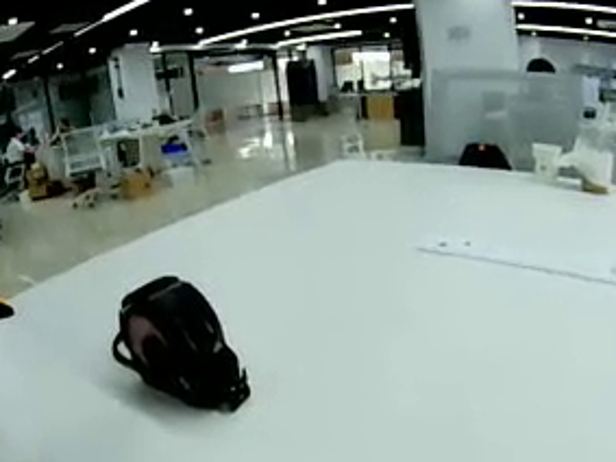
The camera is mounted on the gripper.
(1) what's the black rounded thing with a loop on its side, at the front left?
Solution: a tape measure
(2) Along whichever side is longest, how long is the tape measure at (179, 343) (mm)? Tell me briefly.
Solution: The longest side of the tape measure at (179, 343) is approximately 115 mm.
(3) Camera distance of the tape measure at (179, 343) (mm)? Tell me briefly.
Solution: The distance from the camera to the tape measure at (179, 343) is 312 mm.
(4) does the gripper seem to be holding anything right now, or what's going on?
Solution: nothing looks held, and the camera is just looking over a white tabletop with a few things on it.
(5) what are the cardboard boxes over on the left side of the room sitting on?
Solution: they look to be on the floor, near the desks.
